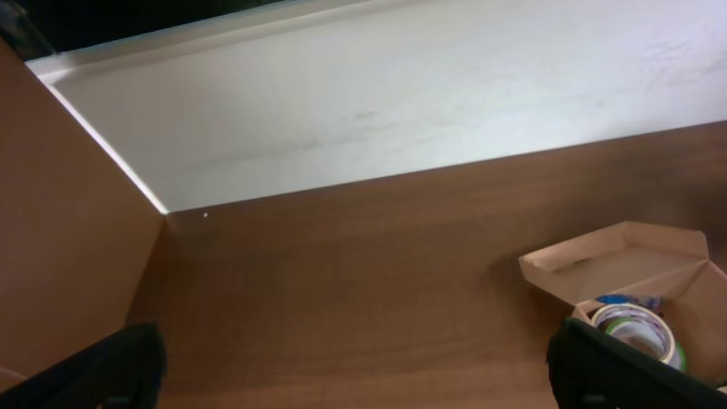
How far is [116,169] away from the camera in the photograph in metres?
0.811

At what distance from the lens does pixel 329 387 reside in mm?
608

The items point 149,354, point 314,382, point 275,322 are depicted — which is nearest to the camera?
point 149,354

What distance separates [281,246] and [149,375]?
733mm

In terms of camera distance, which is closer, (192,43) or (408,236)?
(192,43)

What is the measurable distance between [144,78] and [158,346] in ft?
2.395

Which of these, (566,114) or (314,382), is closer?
(314,382)

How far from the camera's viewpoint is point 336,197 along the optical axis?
2.862ft

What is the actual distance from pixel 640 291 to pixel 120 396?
2.050ft

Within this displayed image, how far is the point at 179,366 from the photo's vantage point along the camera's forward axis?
2.222 ft

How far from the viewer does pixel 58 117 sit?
2.262 feet

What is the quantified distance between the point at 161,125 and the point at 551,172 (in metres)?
0.779

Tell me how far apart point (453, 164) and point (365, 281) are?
0.333m

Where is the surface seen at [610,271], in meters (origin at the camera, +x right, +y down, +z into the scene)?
(0.369, 0.100, 0.588)

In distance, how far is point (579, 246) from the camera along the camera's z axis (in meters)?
0.657

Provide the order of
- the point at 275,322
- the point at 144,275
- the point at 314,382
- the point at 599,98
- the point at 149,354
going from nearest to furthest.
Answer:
the point at 149,354
the point at 314,382
the point at 275,322
the point at 599,98
the point at 144,275

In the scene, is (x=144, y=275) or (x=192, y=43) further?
(x=144, y=275)

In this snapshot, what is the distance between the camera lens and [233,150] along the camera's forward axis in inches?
32.21

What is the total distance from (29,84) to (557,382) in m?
0.849

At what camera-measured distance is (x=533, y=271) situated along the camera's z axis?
2.116ft

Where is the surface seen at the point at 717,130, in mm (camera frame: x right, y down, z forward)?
(719, -151, 791)

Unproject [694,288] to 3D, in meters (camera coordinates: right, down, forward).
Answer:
(0.467, 0.119, 0.553)

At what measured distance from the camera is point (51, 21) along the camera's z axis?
0.651 m
